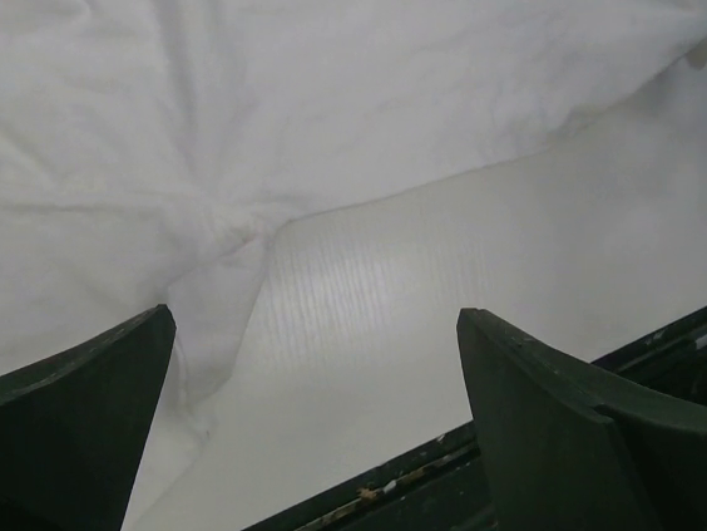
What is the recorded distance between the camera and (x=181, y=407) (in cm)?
25.2

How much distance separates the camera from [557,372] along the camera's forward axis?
0.09 m

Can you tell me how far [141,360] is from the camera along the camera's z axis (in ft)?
0.40

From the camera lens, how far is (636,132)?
41.2 cm

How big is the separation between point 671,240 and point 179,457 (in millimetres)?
440

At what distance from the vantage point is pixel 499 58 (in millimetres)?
337

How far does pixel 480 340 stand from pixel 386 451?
0.21 metres

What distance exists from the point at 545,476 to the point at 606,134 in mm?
375

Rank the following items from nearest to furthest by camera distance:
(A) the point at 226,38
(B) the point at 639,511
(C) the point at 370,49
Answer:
(B) the point at 639,511 → (A) the point at 226,38 → (C) the point at 370,49

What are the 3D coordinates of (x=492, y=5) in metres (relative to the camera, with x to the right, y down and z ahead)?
(0.094, -0.176, 0.331)

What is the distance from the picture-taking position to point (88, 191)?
22.5cm

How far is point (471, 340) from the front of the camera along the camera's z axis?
0.14 metres

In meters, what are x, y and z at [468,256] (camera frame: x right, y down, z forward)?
(0.078, -0.006, 0.336)

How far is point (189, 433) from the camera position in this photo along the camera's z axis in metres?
0.26

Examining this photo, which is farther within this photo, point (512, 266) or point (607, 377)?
point (512, 266)

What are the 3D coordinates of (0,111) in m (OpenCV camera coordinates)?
(-0.155, -0.068, 0.207)

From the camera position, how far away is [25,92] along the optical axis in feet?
0.69

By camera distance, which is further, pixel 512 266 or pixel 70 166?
pixel 512 266

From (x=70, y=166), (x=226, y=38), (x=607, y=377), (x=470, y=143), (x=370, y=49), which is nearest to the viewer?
(x=607, y=377)

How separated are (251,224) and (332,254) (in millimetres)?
52

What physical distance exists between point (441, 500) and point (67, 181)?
305mm

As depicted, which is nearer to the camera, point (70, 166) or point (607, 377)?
point (607, 377)
